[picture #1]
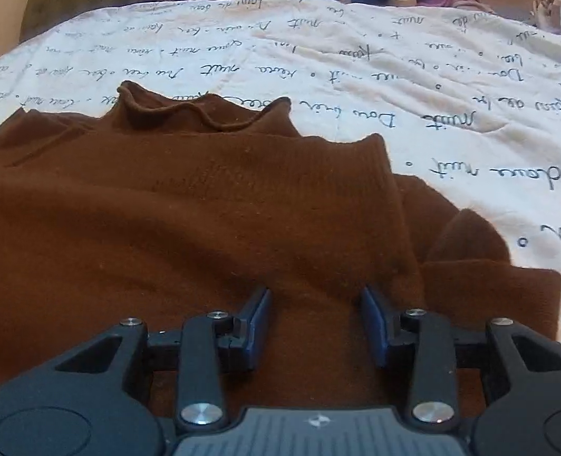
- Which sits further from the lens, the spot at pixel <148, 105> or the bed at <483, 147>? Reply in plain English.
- Looks like the spot at pixel <148, 105>.
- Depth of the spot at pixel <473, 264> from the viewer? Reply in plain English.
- Estimated at 12.5 cm.
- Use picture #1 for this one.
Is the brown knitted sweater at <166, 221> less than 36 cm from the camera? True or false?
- True
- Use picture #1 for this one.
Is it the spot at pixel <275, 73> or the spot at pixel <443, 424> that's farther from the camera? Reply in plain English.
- The spot at pixel <275, 73> is further.
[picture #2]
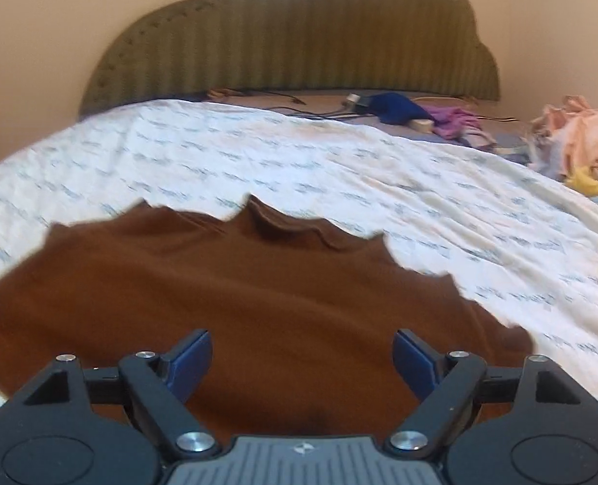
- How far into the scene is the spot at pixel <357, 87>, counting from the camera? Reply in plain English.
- It's 134.8 cm away.
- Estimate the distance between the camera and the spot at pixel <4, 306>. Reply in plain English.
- I'd say 22.9 cm.
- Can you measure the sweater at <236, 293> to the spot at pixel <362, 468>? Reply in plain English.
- It's about 25.0 cm.
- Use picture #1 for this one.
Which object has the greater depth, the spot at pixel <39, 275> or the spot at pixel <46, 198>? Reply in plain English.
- The spot at pixel <46, 198>.
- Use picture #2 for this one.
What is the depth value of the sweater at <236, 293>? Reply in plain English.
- The depth is 29.1 cm.
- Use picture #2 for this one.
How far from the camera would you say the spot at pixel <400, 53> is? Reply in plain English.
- That's 135.9 cm.
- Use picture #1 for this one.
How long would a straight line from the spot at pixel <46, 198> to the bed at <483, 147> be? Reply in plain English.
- Somewhere around 29.1 cm.
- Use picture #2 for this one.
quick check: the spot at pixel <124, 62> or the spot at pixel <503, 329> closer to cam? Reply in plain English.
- Should be the spot at pixel <503, 329>.
